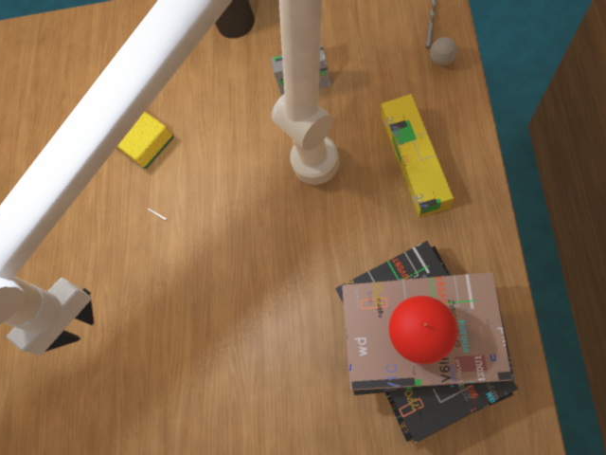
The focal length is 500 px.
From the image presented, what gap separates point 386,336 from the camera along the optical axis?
2.013 ft

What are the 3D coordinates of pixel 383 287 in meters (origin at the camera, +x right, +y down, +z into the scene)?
(0.104, 0.077, 0.633)

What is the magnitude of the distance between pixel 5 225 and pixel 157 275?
373 millimetres

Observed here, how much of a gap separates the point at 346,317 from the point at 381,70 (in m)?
0.428

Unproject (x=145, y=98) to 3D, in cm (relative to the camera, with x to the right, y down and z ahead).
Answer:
(-12.7, -10.5, 40.5)

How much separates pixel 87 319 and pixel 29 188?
266 millimetres

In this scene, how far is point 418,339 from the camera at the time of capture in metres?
0.540

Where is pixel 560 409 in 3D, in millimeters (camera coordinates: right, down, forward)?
(676, 476, 1295)

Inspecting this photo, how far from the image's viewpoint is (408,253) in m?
0.669

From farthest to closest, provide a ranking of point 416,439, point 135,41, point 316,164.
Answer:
point 316,164 → point 416,439 → point 135,41

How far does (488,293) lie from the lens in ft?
2.000

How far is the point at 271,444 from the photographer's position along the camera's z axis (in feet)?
2.198

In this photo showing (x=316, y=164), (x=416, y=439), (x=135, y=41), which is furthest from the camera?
(x=316, y=164)

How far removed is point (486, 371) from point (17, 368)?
2.218 feet

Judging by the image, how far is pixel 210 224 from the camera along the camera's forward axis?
787mm

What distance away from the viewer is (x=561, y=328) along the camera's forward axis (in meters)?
1.355

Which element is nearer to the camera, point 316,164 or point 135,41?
point 135,41

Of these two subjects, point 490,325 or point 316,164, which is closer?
point 490,325

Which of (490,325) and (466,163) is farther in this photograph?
(466,163)

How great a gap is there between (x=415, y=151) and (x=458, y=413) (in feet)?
1.182

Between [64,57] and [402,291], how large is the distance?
30.29 inches

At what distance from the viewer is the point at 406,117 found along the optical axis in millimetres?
745

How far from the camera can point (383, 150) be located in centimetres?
77.8
